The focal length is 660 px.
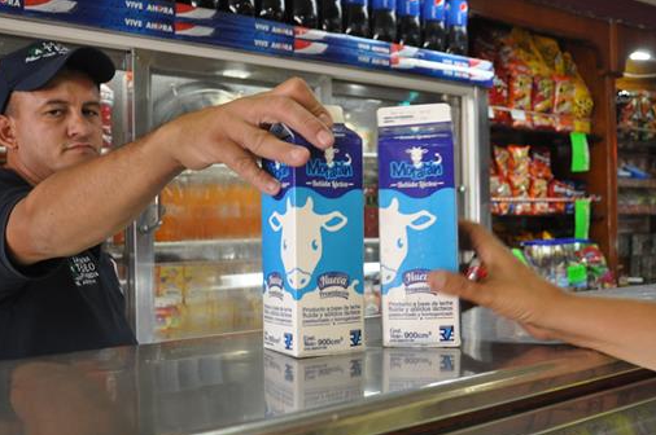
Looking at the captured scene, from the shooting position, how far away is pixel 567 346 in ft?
2.53

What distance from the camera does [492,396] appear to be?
2.06ft

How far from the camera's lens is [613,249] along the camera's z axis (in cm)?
404

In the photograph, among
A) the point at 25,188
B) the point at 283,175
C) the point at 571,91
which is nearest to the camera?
the point at 283,175

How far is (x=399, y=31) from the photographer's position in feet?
9.91

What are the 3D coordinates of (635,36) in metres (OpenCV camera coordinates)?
(1.95, -1.15, 4.22)

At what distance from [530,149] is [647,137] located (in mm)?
923

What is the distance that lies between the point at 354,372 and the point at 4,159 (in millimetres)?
2047

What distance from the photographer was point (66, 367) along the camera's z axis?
69 centimetres

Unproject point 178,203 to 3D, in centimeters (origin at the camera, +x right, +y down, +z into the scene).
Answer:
(-62, -6, 274)

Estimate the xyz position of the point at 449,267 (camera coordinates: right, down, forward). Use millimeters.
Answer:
(137, 56, 752)

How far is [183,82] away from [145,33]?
38 centimetres

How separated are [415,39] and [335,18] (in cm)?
46

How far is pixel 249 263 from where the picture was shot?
2.91 m

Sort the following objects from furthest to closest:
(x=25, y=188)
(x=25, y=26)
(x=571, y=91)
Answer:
(x=571, y=91)
(x=25, y=26)
(x=25, y=188)

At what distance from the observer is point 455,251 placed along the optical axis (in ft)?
2.47

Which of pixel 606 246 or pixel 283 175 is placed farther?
pixel 606 246

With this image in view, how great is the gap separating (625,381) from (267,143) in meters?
0.52

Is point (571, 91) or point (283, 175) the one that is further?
point (571, 91)

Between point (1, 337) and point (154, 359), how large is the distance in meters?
0.63

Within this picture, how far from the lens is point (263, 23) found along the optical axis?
8.23 feet

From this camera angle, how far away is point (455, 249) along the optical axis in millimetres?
752

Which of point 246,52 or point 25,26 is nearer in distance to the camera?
point 25,26
